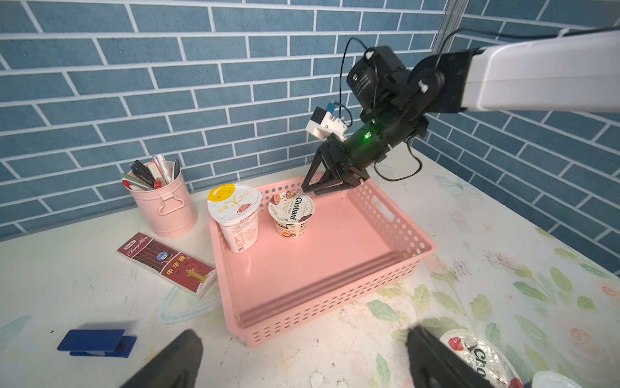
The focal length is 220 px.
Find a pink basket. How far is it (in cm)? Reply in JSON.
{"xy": [285, 282], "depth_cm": 38.5}
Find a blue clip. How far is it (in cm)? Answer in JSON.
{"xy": [82, 342], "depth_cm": 28.8}
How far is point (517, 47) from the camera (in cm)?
20.0
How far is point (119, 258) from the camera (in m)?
0.411
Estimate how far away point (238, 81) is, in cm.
47.1
